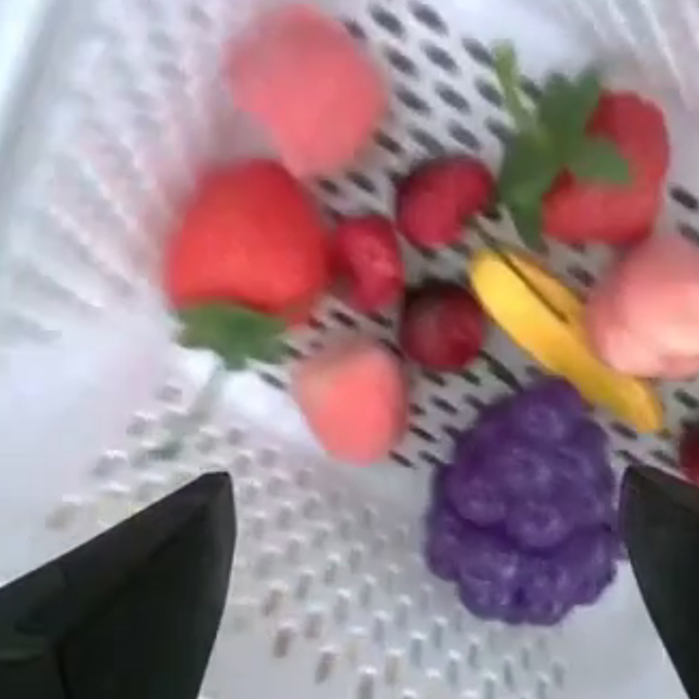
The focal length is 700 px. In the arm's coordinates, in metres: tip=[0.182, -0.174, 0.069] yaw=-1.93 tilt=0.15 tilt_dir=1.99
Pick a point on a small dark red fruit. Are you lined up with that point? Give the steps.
Small dark red fruit: pixel (442, 316)
Where the gripper would land: (432, 335)
Offset right in the image ≈ 0.002 m
Offset up in the image ≈ 0.004 m
Image right, in the arm's axes = (cos(yaw), sin(yaw)) = (cos(-1.93), sin(-1.93)) = (-0.352, -0.936)
Image up, in the arm's axes = (-sin(yaw), cos(yaw)) = (0.936, -0.352)
Move = offset right × image right + offset up × image up = 0.002 × (-0.352, -0.936) + 0.004 × (0.936, -0.352) = (0.003, -0.003) m
New position = tip + move = (0.182, -0.174) + (0.003, -0.003) = (0.185, -0.177) m
Length of the move = √(0.003² + (-0.003)²) = 0.004 m
Lined up (within 0.02 m)? 0.004 < 0.02, so yes
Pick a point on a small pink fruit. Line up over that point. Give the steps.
Small pink fruit: pixel (346, 380)
Where the gripper would land: (432, 335)
Offset right in the image ≈ -0.021 m
Offset up in the image ≈ -0.011 m
Image right, in the arm's axes = (cos(yaw), sin(yaw)) = (cos(-1.93), sin(-1.93)) = (-0.352, -0.936)
Image up, in the arm's axes = (-sin(yaw), cos(yaw)) = (0.936, -0.352)
Move = offset right × image right + offset up × image up = -0.021 × (-0.352, -0.936) + (-0.011) × (0.936, -0.352) = (-0.003, 0.024) m
New position = tip + move = (0.182, -0.174) + (-0.003, 0.024) = (0.179, -0.150) m
Length of the move = √((-0.003)² + 0.024²) = 0.024 m
Lined up before the move (within 0.02 m)? 0.024 ≥ 0.02, so no
